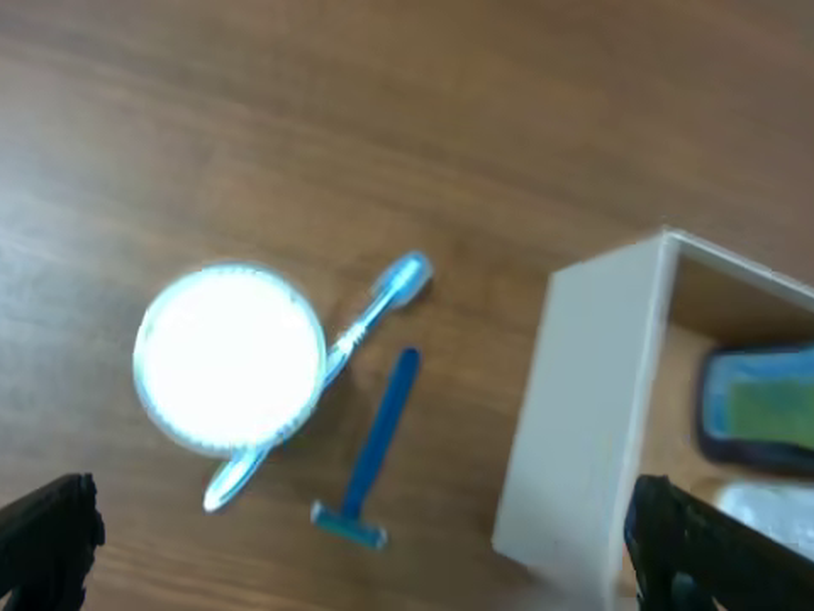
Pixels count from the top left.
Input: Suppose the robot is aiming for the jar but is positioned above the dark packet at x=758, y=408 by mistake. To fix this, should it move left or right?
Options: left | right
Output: left
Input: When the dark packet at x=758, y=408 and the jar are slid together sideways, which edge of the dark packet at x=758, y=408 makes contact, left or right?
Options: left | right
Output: left
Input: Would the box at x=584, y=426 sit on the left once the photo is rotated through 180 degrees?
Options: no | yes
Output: yes
